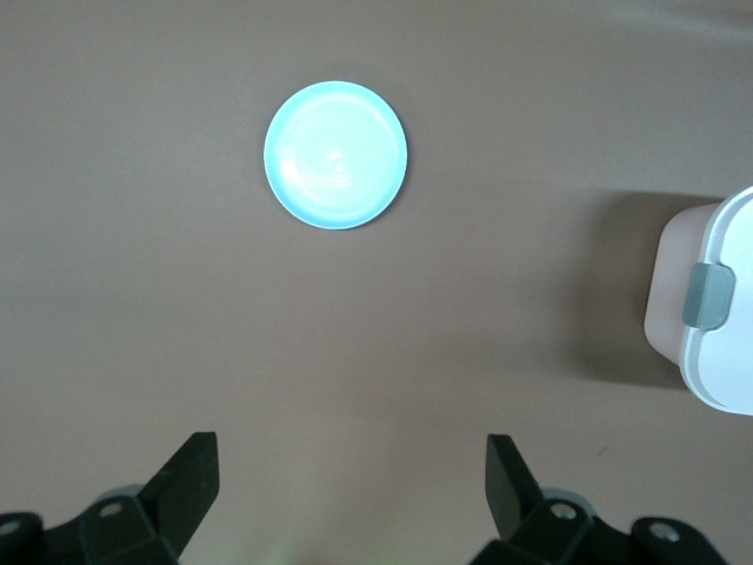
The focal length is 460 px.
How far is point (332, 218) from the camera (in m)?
0.606
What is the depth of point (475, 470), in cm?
65.8
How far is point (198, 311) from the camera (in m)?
0.647
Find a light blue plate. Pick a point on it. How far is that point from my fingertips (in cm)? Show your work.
Where the fingertips would meet: at (351, 460), depth: about 16.4 cm
Light blue plate: at (335, 147), depth: about 59.6 cm
Forward = object depth - fingertip depth = 59.6 - 16.4 = 43.2 cm
Right of the fingertips: about -4.8 cm
Down from the fingertips: about -24.5 cm
Distance = sqrt(forward^2 + right^2 + down^2) = sqrt(43.2^2 + (-4.8)^2 + (-24.5)^2) = 49.9 cm
